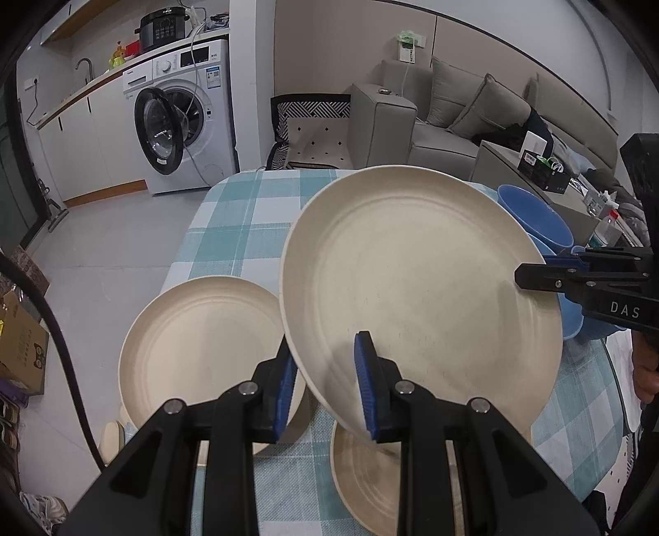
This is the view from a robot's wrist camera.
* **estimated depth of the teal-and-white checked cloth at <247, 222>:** 37.4 centimetres
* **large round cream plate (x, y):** <416, 288>
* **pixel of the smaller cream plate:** <366, 486>
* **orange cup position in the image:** Can't see any orange cup
